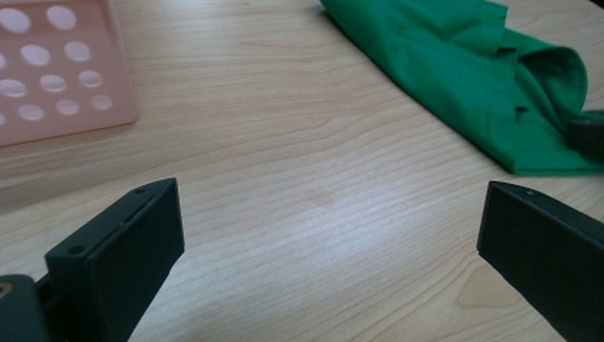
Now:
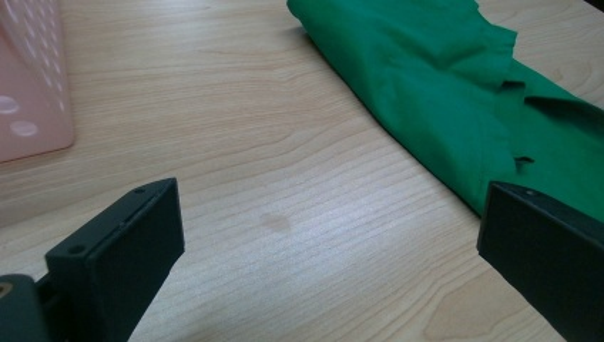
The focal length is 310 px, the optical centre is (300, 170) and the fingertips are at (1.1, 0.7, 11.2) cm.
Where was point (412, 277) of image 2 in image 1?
[445, 251]
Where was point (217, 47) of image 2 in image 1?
[258, 40]
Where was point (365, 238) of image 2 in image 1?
[400, 216]
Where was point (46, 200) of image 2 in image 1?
[115, 168]
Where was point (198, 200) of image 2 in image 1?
[249, 175]
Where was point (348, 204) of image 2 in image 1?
[384, 185]
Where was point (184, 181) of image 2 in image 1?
[235, 158]
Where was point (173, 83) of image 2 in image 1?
[220, 70]
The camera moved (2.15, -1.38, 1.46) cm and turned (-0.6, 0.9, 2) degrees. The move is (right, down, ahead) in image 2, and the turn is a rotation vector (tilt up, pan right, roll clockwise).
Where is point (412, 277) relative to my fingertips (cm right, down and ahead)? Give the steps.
Match in image 1: (445, 251)
Lens distortion: small
Corrected for the turn = (445, 251) rotated by (0.6, -0.9, -2) degrees = (441, 242)
Disparity in y = 242 - 277 = -35 px
Pixels from centre = 242 - 170 = 72 px
Depth = (focal length * move down - pixels from centre * move ahead) / disparity = (310 * (-1.38) - 72 * 1.46) / (-35) = (-427.8 - 105.12) / (-35) = -532.92 / (-35) = 15.2 cm
Right of the camera = (x - centre x) * depth / focal length = (412 - 300) * 15.2 / 310 = 5.5 cm
Down from the camera = (y - centre y) * depth / focal length = (277 - 170) * 15.2 / 310 = 5.2 cm
Offset = (right, down, depth) - fingertips = (5.5, 5.2, 15.2) - (1.1, 0.7, 11.2) = (4.4, 4.5, 4.0) cm
Is that point where the fingertips would close? no
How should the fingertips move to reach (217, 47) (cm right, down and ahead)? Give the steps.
Match in image 1: (258, 40)
Lens distortion: small
Corrected for the turn = (258, 40) rotated by (0.6, -0.9, -2) degrees = (248, 37)
Disparity in x = 248 - 217 = 31 px
Pixels from centre = 248 - 300 = -52 px
Depth = (focal length * move right - pixels from centre * move ahead) / disparity = (310 * 2.15 - (-52) * 1.46) / 31 = (666.5 - (-75.92)) / 31 = 742.42 / 31 = 23.9 cm
Right of the camera = (x - centre x) * depth / focal length = (217 - 300) * 23.9 / 310 = -6.4 cm
Down from the camera = (y - centre y) * depth / focal length = (47 - 170) * 23.9 / 310 = -9.5 cm
Offset = (right, down, depth) - fingertips = (-6.4, -9.5, 23.9) - (1.1, 0.7, 11.2) = (-7.5, -10.2, 12.7) cm
Is that point where the fingertips would close? no
